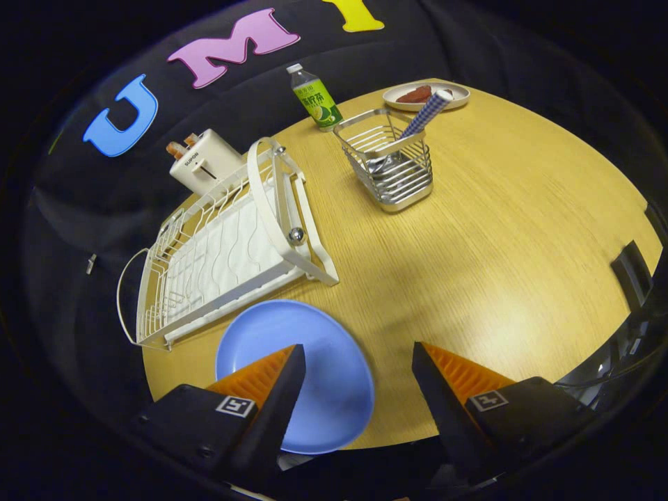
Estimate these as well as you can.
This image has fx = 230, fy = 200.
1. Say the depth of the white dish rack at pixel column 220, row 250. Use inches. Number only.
13.9
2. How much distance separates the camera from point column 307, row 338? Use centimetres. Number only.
20.8
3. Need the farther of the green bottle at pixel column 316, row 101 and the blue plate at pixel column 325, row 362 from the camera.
green bottle
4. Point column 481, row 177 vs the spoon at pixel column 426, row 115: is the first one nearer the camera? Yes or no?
No
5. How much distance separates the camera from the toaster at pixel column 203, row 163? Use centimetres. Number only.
35.9
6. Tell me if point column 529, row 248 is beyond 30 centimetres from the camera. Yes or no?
No
